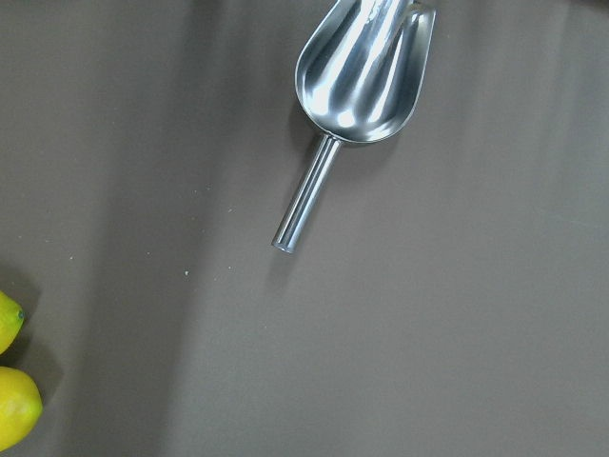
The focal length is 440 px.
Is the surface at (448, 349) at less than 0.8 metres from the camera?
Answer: Yes.
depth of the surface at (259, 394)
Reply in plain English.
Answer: The photo places the surface at (259, 394) at a depth of 0.390 metres.
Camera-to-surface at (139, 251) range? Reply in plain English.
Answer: Looking through the camera, the surface at (139, 251) is about 0.376 metres away.
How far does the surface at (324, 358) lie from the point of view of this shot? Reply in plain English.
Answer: The estimated depth of the surface at (324, 358) from the camera is 0.391 metres.
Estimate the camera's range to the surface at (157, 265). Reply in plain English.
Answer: Relative to the camera, the surface at (157, 265) sits at a depth of 0.378 metres.
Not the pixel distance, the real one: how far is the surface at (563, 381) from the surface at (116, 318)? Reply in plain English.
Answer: The actual distance between the surface at (563, 381) and the surface at (116, 318) is close to 0.406 metres.
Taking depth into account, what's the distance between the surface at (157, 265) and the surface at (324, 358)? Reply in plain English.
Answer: In the real scene, the surface at (157, 265) and the surface at (324, 358) are separated by 0.168 metres, point to point.
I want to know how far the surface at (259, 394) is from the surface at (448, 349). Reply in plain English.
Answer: Taking depth into account, the surface at (259, 394) and the surface at (448, 349) are 0.174 metres apart.
